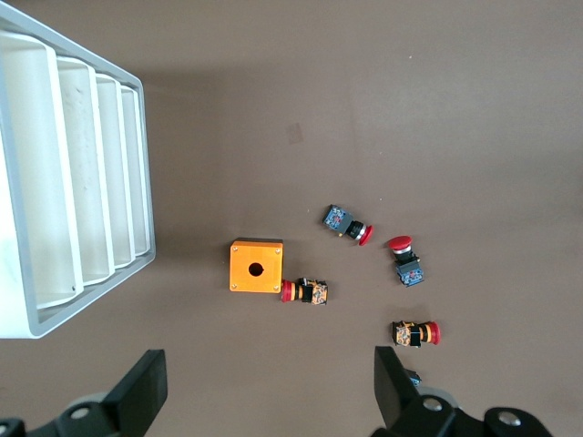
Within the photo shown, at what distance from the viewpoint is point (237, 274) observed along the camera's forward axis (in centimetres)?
53.3

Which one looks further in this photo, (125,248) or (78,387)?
(78,387)

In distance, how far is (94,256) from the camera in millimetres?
420

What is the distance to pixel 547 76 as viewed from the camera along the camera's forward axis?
0.552 m

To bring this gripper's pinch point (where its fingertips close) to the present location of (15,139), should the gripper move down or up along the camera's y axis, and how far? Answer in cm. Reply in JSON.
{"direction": "up", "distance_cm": 14.2}

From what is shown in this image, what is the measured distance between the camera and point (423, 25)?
537mm

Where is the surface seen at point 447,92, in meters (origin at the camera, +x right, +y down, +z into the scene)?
(0.242, -0.205, 0.554)

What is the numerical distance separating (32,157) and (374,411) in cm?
65.2

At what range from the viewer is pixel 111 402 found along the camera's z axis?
113mm

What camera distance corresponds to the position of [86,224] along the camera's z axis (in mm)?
413

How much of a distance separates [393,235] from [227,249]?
0.911 ft

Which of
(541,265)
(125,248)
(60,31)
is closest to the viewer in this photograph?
(125,248)

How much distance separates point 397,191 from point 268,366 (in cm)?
37.7

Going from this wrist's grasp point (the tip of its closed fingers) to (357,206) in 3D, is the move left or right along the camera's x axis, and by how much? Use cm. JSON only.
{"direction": "right", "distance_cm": 11.4}

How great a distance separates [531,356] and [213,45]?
29.90 inches

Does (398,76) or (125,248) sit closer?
(125,248)

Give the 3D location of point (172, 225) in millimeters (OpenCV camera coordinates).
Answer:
(-200, 5, 580)

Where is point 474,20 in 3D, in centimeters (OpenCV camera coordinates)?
(27.6, -31.0, 53.7)

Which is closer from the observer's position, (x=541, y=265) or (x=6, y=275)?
(x=6, y=275)

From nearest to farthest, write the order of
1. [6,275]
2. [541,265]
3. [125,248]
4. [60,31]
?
[6,275] < [125,248] < [60,31] < [541,265]

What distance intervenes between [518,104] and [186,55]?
52.9 centimetres

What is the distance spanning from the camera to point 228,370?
625mm

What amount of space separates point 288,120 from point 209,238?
23.0 cm

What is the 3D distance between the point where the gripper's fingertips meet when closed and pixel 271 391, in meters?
0.529

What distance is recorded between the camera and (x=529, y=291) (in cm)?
61.2

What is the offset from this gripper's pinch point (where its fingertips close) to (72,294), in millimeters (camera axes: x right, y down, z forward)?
(-222, 13, 202)

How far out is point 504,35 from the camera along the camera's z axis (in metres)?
0.541
